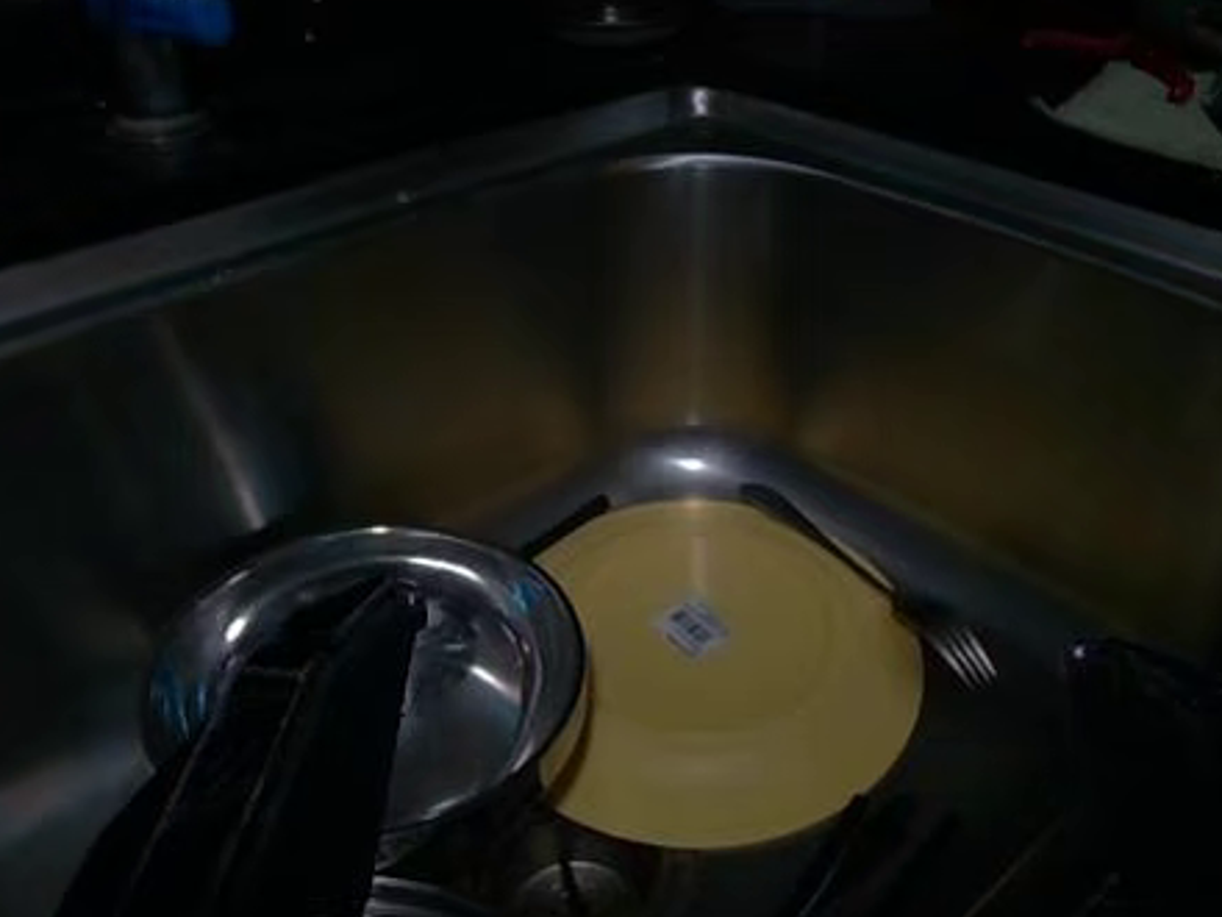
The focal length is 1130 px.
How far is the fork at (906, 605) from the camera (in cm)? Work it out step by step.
Actual size ≈ 15.3 cm
Edges: (760, 484), (993, 677)
Size in the image = √((993 − 760)² + (677 − 484)²) = 303 px
Distance = focal length × actual size / size in the image = 1130 × 15.3 / 303 = 57.1 cm
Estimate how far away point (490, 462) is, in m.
0.534
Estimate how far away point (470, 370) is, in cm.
50.3
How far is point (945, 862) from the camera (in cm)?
43.5
